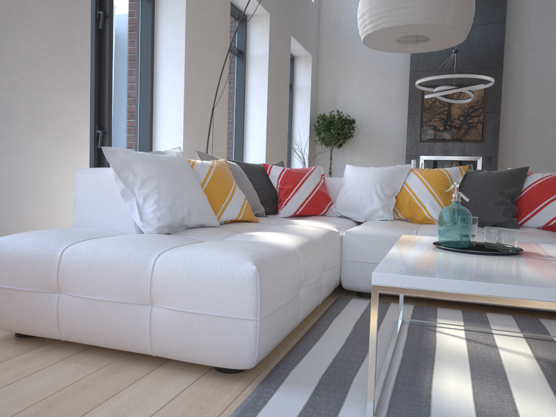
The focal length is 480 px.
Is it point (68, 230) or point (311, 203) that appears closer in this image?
point (68, 230)

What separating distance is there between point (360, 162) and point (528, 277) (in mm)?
7912

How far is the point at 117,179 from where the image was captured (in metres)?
2.29

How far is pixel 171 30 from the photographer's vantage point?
463cm

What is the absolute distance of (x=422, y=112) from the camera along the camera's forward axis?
8408 millimetres

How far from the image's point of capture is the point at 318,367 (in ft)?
5.80

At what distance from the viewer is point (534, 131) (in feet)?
26.8

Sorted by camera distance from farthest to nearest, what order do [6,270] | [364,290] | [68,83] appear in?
[68,83] > [364,290] > [6,270]

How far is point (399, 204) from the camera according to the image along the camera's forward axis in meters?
3.36

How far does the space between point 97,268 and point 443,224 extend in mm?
1328

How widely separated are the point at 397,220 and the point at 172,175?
168 centimetres

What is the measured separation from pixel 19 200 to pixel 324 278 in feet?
6.15

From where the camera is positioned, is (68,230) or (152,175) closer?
(68,230)

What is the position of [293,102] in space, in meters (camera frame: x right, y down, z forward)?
(0.29, -1.98, 9.03)

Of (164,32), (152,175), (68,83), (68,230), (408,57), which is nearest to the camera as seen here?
(68,230)

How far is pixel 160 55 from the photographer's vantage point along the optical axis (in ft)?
15.4

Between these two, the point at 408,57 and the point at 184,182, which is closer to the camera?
the point at 184,182

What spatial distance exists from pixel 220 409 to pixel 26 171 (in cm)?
216

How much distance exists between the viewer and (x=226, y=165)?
9.70 ft

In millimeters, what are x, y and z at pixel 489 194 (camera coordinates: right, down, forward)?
(1383, -94, 3149)

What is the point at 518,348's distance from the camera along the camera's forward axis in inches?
80.5

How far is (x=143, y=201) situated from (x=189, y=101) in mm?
2680

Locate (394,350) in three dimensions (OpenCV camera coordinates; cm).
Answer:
(48, 58, 197)
